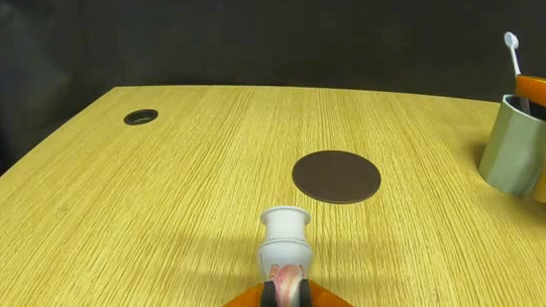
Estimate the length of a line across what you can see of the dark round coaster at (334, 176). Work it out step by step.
True size ~ 10.2 cm
Opposite edges: (293, 177), (379, 177)
Size in the image = 379 - 293 = 86 px
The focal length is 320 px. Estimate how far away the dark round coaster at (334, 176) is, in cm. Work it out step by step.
Depth = focal length * true size / size in the image = 320 * 10.2 / 86 = 38.0 cm
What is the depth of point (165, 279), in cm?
24.4
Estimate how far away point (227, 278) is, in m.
0.250
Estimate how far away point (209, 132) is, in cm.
45.3
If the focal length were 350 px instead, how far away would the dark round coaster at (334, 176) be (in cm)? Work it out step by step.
Depth = focal length * true size / size in the image = 350 * 10.2 / 86 = 41.5 cm
